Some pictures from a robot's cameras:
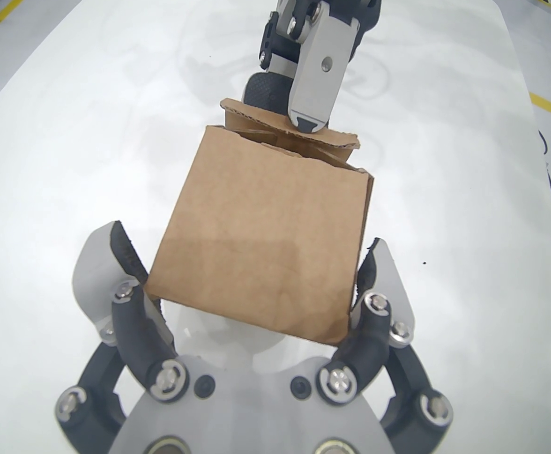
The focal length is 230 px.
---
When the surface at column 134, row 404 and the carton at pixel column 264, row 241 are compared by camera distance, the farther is the surface at column 134, row 404.
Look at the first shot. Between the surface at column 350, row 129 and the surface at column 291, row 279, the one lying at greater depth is the surface at column 350, row 129.
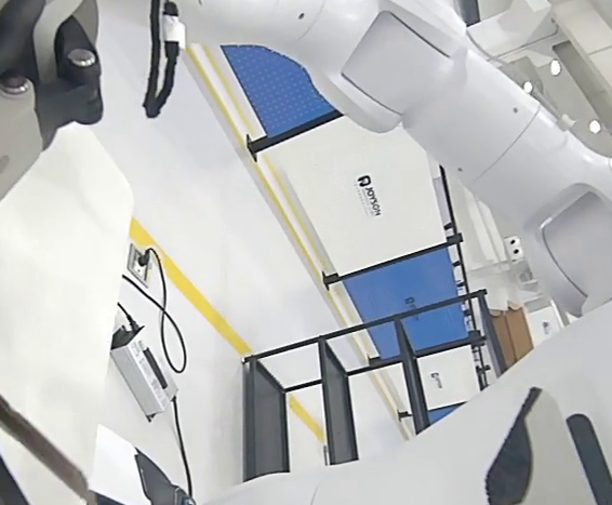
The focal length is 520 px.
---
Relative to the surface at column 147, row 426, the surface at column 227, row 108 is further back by one thousand six hundred eighty-five millimetres.
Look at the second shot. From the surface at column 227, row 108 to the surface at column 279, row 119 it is three hundred sixty millimetres.
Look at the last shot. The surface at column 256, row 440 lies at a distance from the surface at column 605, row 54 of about four thousand seven hundred thirty-five millimetres.
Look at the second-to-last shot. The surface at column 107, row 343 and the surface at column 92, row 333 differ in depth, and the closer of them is the surface at column 107, row 343.
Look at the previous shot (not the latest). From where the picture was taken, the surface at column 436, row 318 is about one hundred eighty-two millimetres away.
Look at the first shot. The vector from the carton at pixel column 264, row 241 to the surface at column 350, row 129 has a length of one hundred eighty-five millimetres.
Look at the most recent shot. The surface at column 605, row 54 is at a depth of five thousand sixteen millimetres.
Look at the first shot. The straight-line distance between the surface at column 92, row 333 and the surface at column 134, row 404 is fifty-three millimetres.
